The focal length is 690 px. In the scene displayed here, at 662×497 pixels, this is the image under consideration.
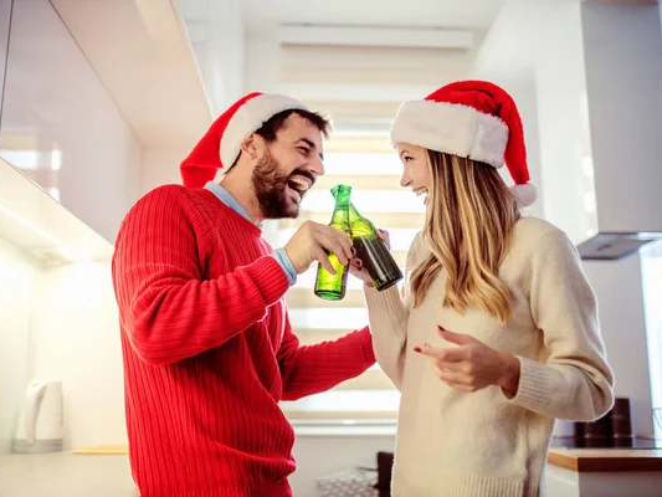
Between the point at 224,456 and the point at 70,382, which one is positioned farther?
the point at 70,382

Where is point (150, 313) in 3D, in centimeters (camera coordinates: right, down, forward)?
(-27, 10, 105)

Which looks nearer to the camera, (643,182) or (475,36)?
(643,182)

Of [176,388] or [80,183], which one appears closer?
[176,388]

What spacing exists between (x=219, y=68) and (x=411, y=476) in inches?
58.3

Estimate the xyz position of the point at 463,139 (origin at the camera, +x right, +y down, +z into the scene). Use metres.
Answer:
(0.24, -0.20, 1.25)

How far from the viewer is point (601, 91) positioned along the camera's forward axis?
236 cm

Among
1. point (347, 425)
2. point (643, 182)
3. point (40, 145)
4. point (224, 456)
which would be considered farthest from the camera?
point (347, 425)

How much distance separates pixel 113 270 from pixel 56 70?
20.4 inches

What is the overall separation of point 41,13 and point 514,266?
1027mm

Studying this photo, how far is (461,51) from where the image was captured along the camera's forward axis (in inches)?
124

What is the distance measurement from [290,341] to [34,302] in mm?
981

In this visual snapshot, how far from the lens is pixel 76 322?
2185 mm

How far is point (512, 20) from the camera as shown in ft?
8.58

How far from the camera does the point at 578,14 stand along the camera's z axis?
2.44 meters

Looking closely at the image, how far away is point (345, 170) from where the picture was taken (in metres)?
3.05

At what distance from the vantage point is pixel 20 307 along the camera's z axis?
2010 millimetres

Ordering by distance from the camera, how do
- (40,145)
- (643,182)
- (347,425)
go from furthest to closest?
1. (347,425)
2. (643,182)
3. (40,145)

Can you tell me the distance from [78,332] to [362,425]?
3.98 ft

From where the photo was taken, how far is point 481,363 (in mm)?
912

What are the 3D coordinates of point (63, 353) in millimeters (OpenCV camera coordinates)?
(-837, 329, 2169)

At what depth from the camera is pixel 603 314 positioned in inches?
105

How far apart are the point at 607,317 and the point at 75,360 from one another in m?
1.94
